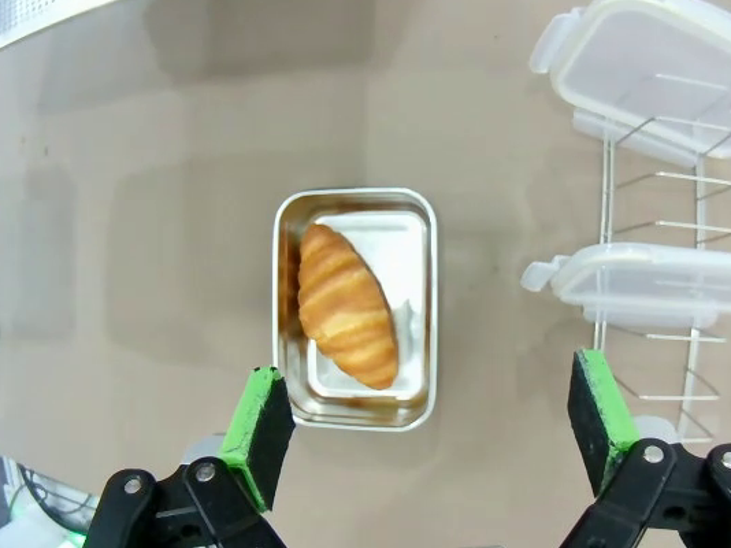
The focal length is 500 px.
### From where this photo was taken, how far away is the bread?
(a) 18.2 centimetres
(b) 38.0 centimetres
(b) 38.0 centimetres

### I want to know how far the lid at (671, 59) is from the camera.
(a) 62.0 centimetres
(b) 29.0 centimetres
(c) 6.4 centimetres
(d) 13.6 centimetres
(b) 29.0 centimetres

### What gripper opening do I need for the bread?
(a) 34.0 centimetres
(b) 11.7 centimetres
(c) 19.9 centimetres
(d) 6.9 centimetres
(d) 6.9 centimetres

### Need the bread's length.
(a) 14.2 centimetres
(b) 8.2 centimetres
(a) 14.2 centimetres

